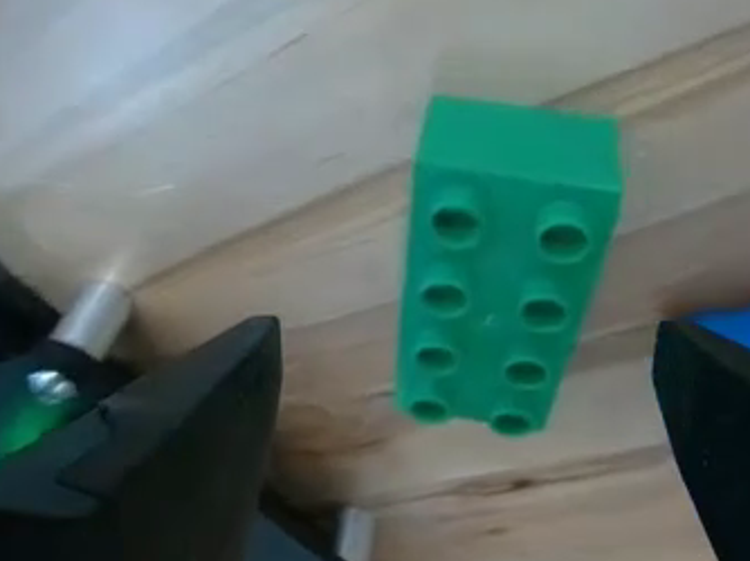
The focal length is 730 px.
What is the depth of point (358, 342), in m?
0.167
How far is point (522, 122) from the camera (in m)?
0.117
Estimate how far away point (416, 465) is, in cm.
19.9
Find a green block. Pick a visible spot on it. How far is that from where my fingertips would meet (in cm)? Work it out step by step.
Where the fingertips would meet: at (483, 355), depth ≈ 11.0 cm
Green block: at (513, 263), depth ≈ 11.7 cm
Ahead = object depth - fingertip depth = 11.7 - 11.0 = 0.7 cm
Right of the fingertips ≈ 0.6 cm
Down from the fingertips ≈ -1.3 cm
Total distance = √(ahead² + right² + down²) = √(0.7² + 0.6² + (-1.3)²) = 1.6 cm
